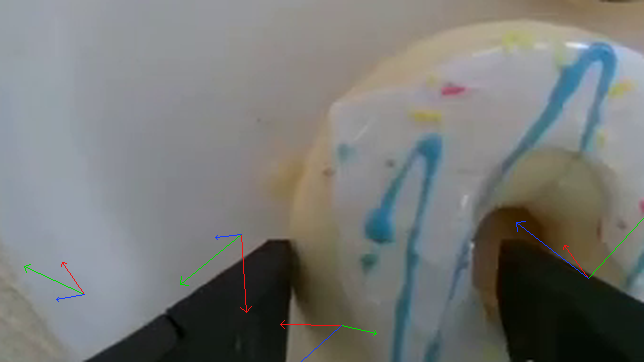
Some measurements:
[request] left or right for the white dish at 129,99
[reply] Left.
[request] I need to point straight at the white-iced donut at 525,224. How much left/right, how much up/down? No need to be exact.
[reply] Right 3 cm and up 1 cm.
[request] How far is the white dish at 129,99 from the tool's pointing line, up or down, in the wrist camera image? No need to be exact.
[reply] Up 3 cm.
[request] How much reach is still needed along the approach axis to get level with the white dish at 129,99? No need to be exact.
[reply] 1 cm.
